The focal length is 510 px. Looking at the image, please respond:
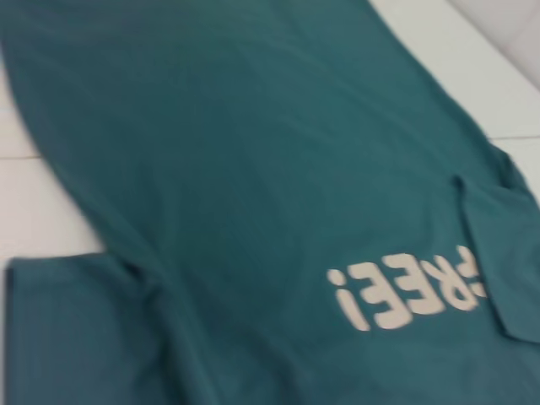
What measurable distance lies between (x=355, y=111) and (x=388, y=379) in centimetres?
31.5

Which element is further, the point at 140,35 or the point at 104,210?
the point at 140,35

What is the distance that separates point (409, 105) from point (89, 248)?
1.441ft

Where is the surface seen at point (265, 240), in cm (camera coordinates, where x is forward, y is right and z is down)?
(37.8, 0.1, 2.6)

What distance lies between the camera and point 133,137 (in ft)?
1.30

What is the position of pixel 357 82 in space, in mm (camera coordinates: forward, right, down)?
(608, 109, -146)

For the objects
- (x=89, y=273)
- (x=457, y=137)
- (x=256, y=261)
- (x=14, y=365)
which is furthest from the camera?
(x=457, y=137)

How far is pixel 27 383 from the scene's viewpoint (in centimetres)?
25.5

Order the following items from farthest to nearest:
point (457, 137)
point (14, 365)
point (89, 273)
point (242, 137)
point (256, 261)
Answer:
point (457, 137)
point (242, 137)
point (256, 261)
point (89, 273)
point (14, 365)

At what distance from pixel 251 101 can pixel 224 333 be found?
26.1cm

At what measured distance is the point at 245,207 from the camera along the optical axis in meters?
0.39

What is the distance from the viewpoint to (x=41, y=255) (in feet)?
0.99

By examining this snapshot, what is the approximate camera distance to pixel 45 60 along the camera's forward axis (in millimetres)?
415

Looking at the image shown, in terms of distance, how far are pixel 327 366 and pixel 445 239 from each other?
0.698 feet

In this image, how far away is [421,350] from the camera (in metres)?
0.36

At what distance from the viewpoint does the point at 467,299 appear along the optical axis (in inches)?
16.88

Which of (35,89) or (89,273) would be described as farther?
(35,89)

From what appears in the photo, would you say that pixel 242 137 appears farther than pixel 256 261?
Yes

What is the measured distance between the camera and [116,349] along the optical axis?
0.917 ft

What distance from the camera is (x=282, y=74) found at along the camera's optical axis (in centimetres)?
55.0

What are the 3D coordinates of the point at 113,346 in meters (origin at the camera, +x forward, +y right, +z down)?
(0.280, -0.082, 0.076)

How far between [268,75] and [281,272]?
254mm

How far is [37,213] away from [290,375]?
182mm
